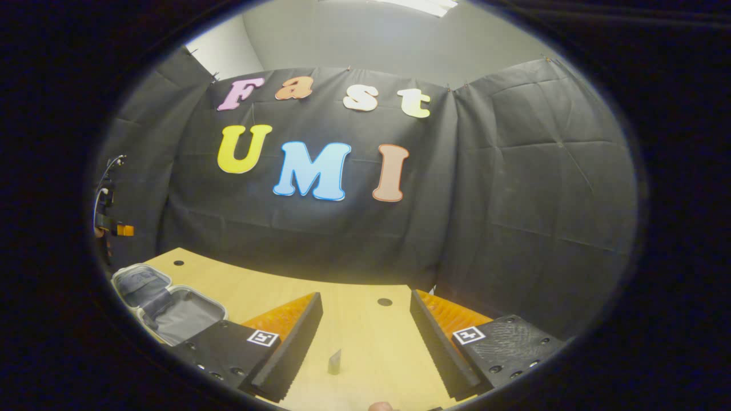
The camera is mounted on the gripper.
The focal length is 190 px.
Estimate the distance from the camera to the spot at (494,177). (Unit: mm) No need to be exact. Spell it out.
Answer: five hundred ninety-four millimetres
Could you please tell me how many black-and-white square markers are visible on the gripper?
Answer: There are two black-and-white square markers on the gripper.
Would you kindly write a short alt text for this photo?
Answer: A fisheye view from a gripper over a light wooden table, with colourful letters on a dark cloth backdrop.
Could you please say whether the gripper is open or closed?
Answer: The gripper is open, with a wide gap between its two jaws.
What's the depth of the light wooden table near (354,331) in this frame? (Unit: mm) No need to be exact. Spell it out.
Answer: three hundred eighty-seven millimetres
